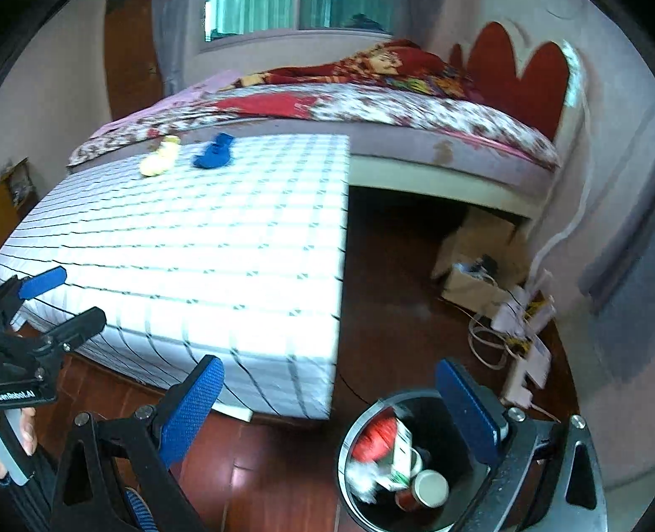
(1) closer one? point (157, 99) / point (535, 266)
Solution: Point (535, 266), by the look of it.
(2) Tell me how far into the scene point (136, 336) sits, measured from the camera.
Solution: Maybe 7.5 in.
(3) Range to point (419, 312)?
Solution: Somewhere near 28.4 in.
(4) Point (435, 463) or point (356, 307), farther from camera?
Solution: I'd go with point (356, 307).
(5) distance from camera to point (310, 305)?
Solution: About 7.7 in from the camera.
